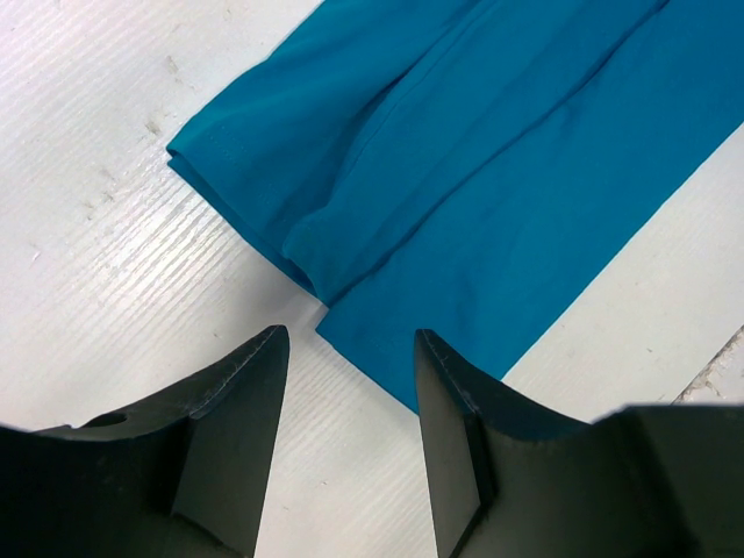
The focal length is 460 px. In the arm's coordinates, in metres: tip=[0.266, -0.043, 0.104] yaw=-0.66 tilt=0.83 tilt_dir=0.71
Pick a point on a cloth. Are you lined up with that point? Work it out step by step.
Cloth: at (443, 163)
Going straight down, the gripper lands at: (321, 307)
Offset right in the image: about 0.062 m
Offset up in the image: about 0.073 m
Image right, in the arm's axes = (cos(yaw), sin(yaw)) = (cos(-0.66), sin(-0.66)) = (0.790, -0.613)
Image up, in the arm's axes = (-sin(yaw), cos(yaw)) = (0.613, 0.790)
Move = offset right * image right + offset up * image up = 0.062 * (0.790, -0.613) + 0.073 * (0.613, 0.790) = (0.094, 0.020) m
New position = tip + move = (0.266, -0.043) + (0.094, 0.020) = (0.360, -0.023) m
Length of the move = sqrt(0.094^2 + 0.020^2) = 0.096 m
Lined up (within 0.02 m)? 0.096 >= 0.02, so no
